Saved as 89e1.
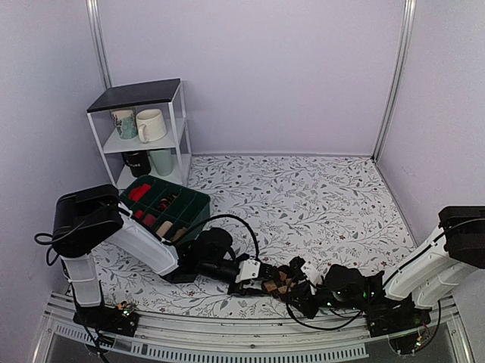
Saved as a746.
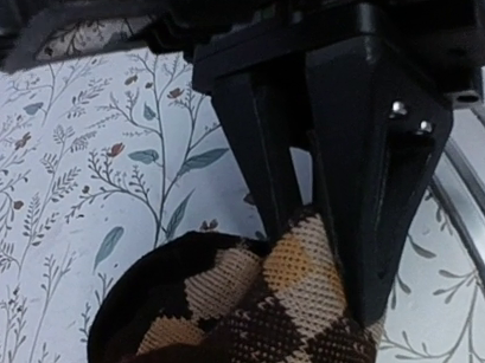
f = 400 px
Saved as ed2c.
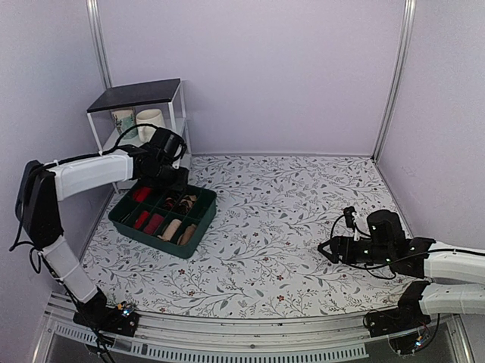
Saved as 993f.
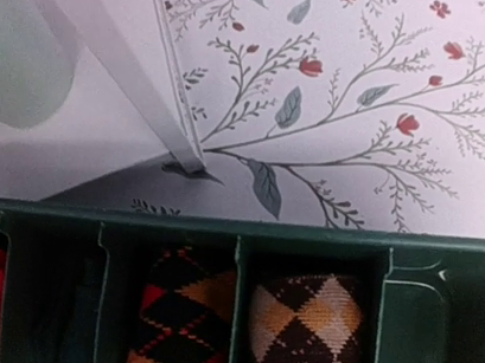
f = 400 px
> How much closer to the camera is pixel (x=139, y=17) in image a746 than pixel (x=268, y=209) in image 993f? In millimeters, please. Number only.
172
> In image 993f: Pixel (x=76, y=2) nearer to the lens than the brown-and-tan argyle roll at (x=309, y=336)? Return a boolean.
true
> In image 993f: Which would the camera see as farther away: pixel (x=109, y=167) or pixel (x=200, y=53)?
pixel (x=200, y=53)
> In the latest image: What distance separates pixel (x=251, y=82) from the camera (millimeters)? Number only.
264
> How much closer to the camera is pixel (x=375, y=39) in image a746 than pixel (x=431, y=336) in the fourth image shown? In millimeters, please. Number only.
111
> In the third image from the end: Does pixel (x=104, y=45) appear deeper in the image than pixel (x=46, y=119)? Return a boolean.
false
